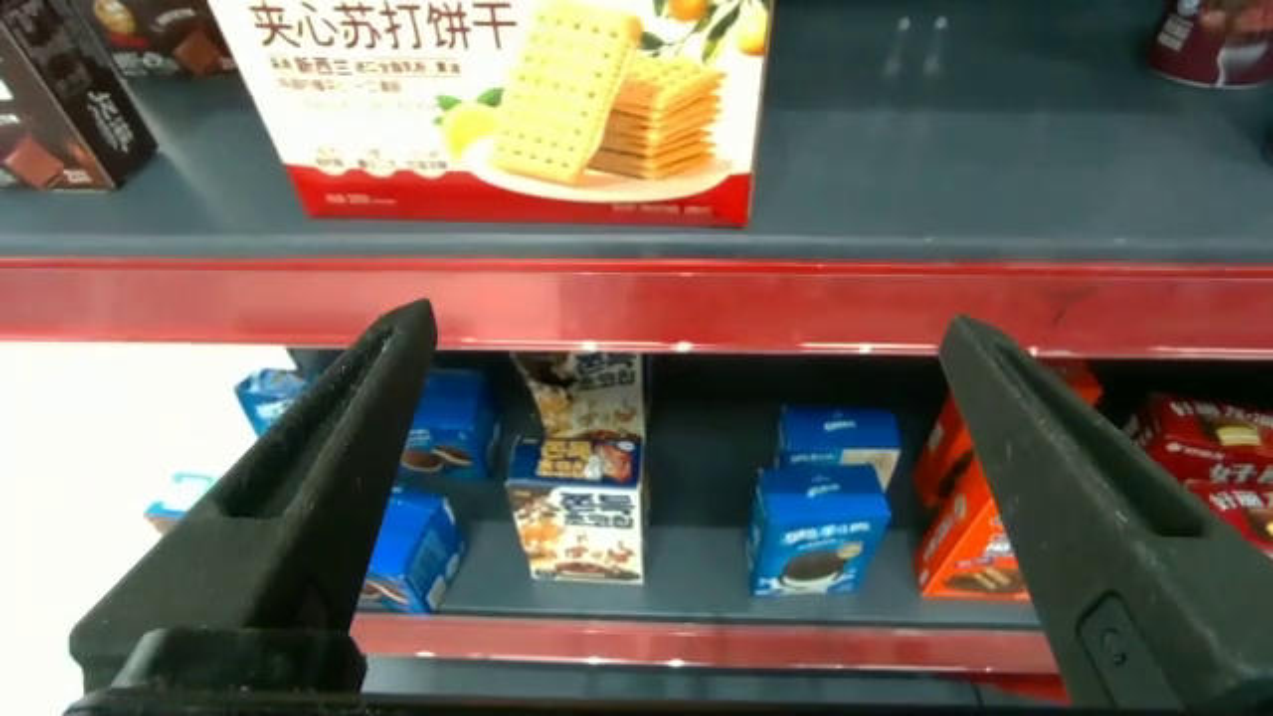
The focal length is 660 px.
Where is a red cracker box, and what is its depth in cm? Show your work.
Location: (1208, 438)
Edges: (1195, 479), (1207, 403)
Apparent size = sqrt((1207 - 1195)**2 + (479 - 403)**2) = 77 px
Physical size ~ 7.0 cm
Depth = focal length * physical size / apparent size = 660 * 7.0 / 77 = 60.0 cm
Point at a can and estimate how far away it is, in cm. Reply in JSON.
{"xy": [1214, 36], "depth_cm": 35.2}
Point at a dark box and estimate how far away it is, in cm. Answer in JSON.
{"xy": [76, 142], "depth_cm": 29.6}
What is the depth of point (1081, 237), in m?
0.27
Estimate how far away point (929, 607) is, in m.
0.57
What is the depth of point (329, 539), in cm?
8.6
